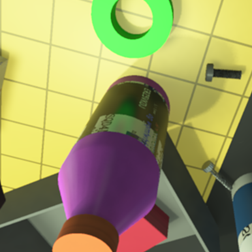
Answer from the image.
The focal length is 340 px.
| the block @ (143, 235) L/R of the gripper | Left |
| TCP delta to the roll of tape @ (116, 32) | Left 4.5 cm, up 0.3 cm, forward 18.4 cm |
| the bottle @ (112, 174) side relative to gripper (left/right) | Left |
